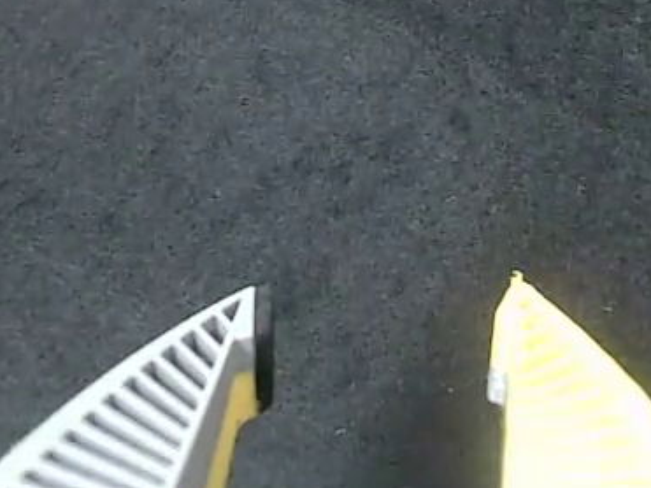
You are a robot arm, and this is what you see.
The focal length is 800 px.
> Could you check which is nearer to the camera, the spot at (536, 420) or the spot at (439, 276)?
The spot at (536, 420).
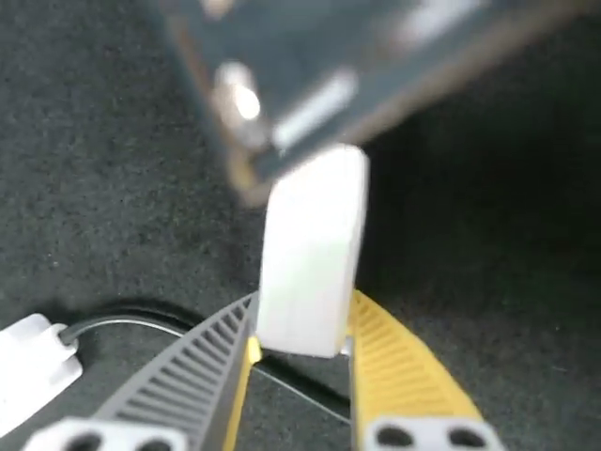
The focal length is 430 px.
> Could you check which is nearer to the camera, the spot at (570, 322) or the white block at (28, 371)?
The spot at (570, 322).
